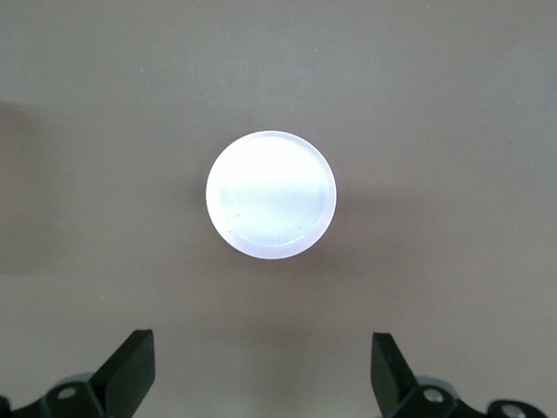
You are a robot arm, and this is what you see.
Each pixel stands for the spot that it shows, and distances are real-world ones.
Judging from the image, how far is the spot at pixel <137, 228> from the spot at pixel <381, 6>? 47 centimeters.
Estimate depth: the spot at pixel <381, 6>. 49 centimeters.
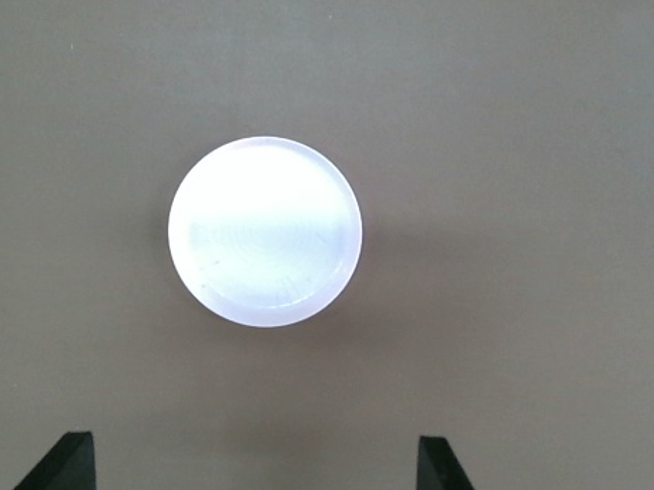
Judging from the image, how far is the spot at pixel <241, 254> from the spot at pixel <452, 271>? 21 centimeters.
Estimate depth: the spot at pixel <241, 254>. 54 centimeters.
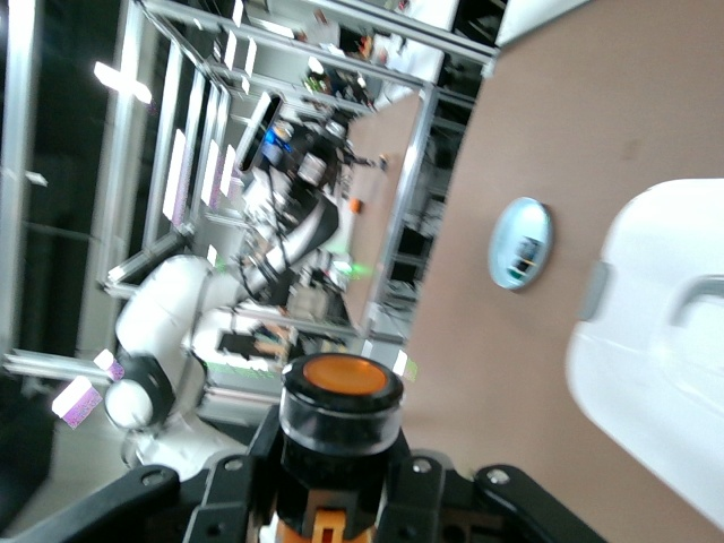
Judging from the image, how far is the spot at pixel <666, 347> from the spot at pixel <423, 306>? 100 centimeters.
Estimate depth: the spot at pixel <666, 347>. 36 centimeters.
